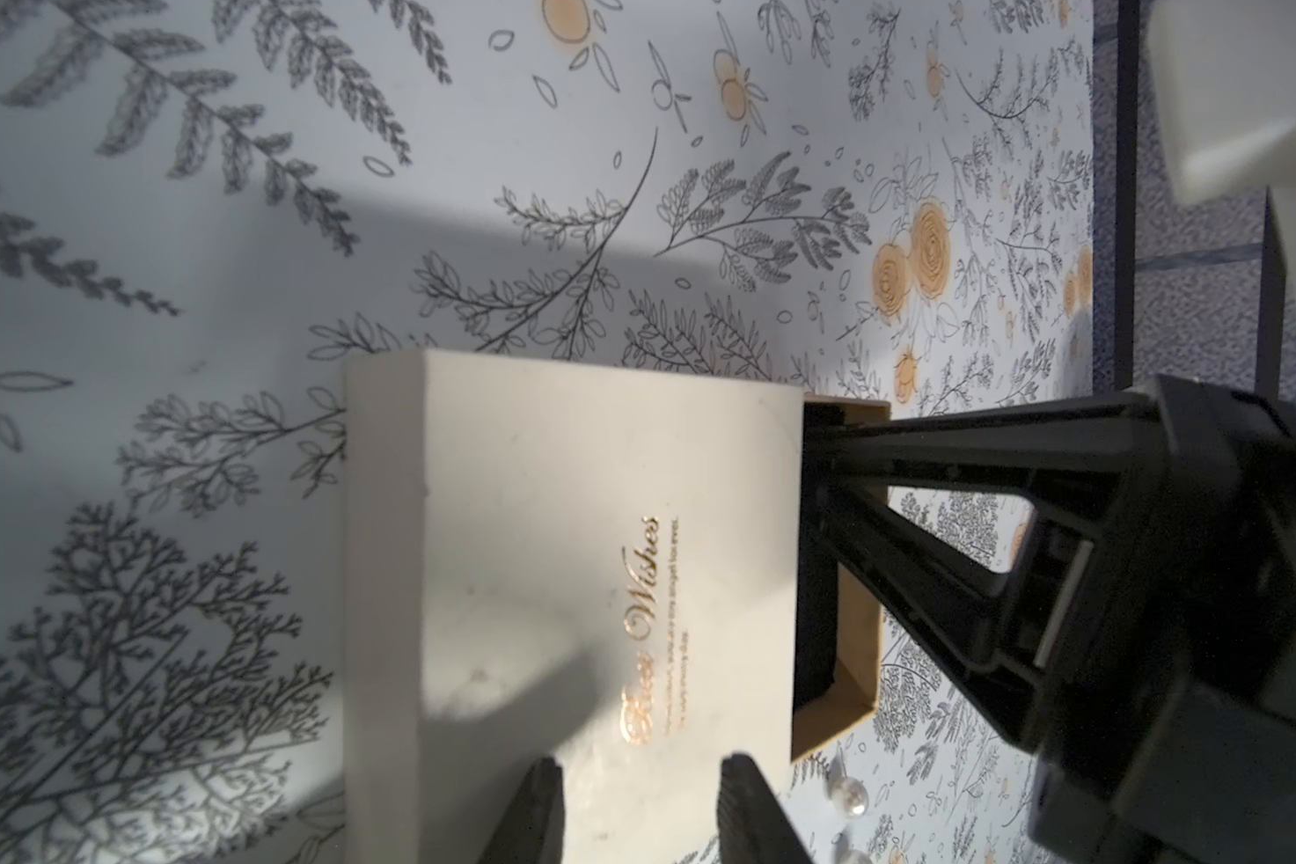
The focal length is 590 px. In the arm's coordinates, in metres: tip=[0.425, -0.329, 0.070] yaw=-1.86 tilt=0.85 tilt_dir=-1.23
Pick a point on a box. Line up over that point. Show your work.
Box: at (574, 506)
Spot straight below the gripper: (592, 758)
Error right in the image ≈ -0.004 m
Error up in the image ≈ 0.042 m
Image right, in the arm's axes = (cos(yaw), sin(yaw)) = (cos(-1.86), sin(-1.86)) = (-0.285, -0.958)
Image up, in the arm's axes = (-sin(yaw), cos(yaw)) = (0.958, -0.285)
Move = error right × image right + error up × image up = -0.004 × (-0.285, -0.958) + 0.042 × (0.958, -0.285) = (0.041, -0.008) m
Goal = tip + move = (0.425, -0.329) + (0.041, -0.008) = (0.466, -0.337) m
Length of the move = √(0.041² + (-0.008)²) = 0.042 m
Lined up to begin with (within 0.02 m)? 0.042 ≥ 0.02, so no
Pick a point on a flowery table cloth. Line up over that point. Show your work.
Flowery table cloth: at (170, 161)
Spot straight below the gripper: (592, 758)
Error right in the image ≈ -0.053 m
Error up in the image ≈ 0.091 m
Image right, in the arm's axes = (cos(yaw), sin(yaw)) = (cos(-1.86), sin(-1.86)) = (-0.285, -0.958)
Image up, in the arm's axes = (-sin(yaw), cos(yaw)) = (0.958, -0.285)
Move = error right × image right + error up × image up = -0.053 × (-0.285, -0.958) + 0.091 × (0.958, -0.285) = (0.102, 0.025) m
Goal = tip + move = (0.425, -0.329) + (0.102, 0.025) = (0.527, -0.304) m
Length of the move = √(0.102² + 0.025²) = 0.105 m
Lined up to begin with (within 0.02 m)? 0.105 ≥ 0.02, so no
